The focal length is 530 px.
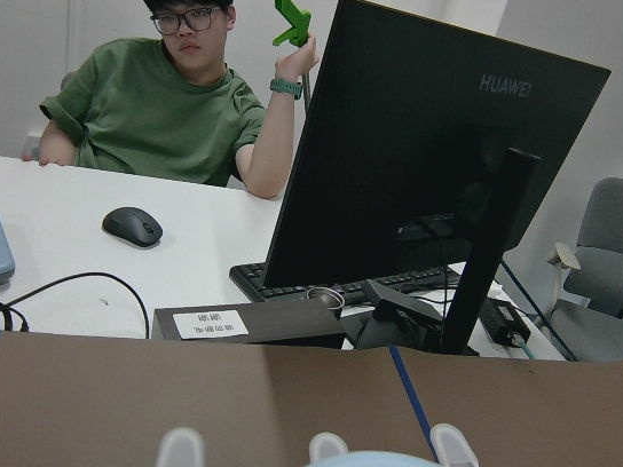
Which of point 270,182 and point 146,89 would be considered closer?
point 270,182

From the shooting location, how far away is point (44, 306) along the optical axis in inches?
27.44

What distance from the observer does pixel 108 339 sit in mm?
515

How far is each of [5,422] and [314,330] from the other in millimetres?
351

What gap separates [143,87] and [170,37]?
14.3 cm

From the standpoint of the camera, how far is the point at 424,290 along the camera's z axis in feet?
3.165

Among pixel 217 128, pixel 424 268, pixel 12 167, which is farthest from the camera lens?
pixel 217 128

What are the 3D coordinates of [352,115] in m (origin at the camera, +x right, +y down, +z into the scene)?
(0.041, -0.118, 0.530)

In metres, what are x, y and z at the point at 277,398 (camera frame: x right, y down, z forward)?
(-0.031, 0.155, 0.492)

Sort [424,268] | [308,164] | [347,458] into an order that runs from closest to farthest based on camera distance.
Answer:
[347,458] < [308,164] < [424,268]

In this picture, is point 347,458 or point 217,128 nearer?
point 347,458

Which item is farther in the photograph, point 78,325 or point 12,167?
point 12,167

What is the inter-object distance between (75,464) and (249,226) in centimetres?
68.8

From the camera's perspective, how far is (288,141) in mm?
1158

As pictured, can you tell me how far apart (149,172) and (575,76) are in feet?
3.032

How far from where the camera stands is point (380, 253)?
0.671 meters

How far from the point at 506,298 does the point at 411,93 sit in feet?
1.930

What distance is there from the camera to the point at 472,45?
57.2 centimetres

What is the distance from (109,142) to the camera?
4.127 ft

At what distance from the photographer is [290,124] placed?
1151 millimetres

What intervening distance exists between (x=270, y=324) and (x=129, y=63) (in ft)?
2.788

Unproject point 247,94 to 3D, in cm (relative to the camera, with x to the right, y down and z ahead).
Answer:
(-16.2, -35.6, 136.9)

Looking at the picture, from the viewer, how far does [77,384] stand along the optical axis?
0.457 metres
